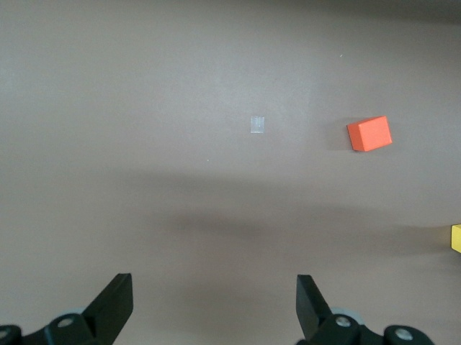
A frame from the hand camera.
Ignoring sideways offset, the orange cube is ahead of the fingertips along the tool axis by 0.319 m.
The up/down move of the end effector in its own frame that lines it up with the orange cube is 0.107 m up.
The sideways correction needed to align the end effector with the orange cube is 0.244 m to the right.
